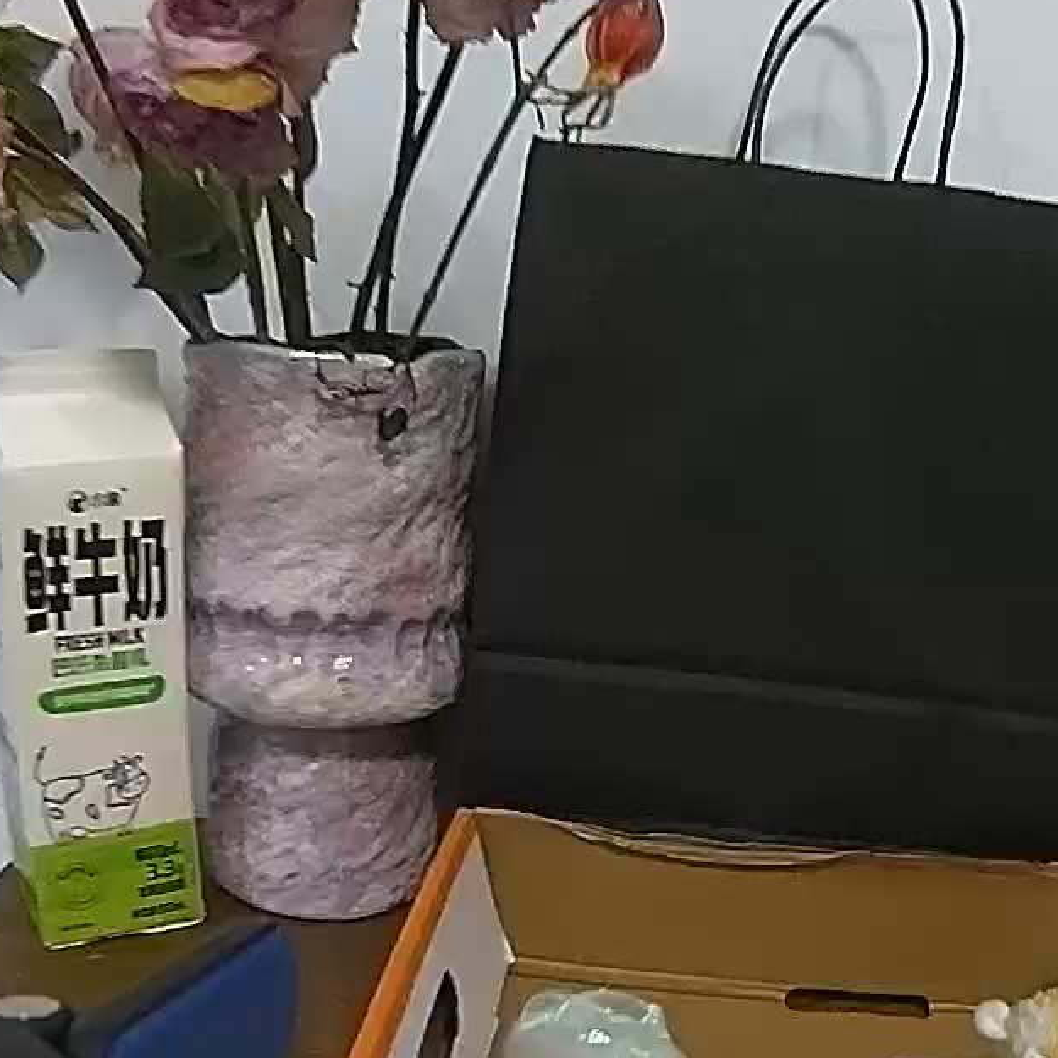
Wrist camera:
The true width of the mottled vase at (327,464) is 11.0 centimetres.
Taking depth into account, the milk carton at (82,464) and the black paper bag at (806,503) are 27.2 centimetres apart.
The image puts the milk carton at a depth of 42.1 centimetres.
